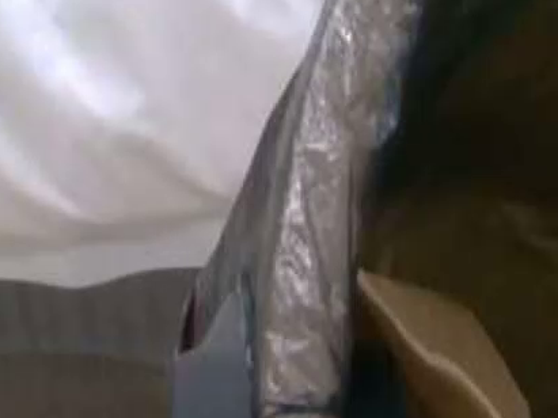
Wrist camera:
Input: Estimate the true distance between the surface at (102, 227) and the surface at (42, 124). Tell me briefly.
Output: Close to 7.6 cm.
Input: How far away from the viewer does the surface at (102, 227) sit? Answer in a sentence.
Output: It's roughly 46.8 cm from the lens.
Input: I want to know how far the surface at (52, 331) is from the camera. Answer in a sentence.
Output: That's 75.3 cm.
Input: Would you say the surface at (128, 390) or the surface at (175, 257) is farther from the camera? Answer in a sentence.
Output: The surface at (128, 390) is the farther one.
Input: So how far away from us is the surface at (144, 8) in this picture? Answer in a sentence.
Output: The depth is 38.3 cm.
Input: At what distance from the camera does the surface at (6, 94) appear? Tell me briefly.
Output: Maybe 40.6 cm.
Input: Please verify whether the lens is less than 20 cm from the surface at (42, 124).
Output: No
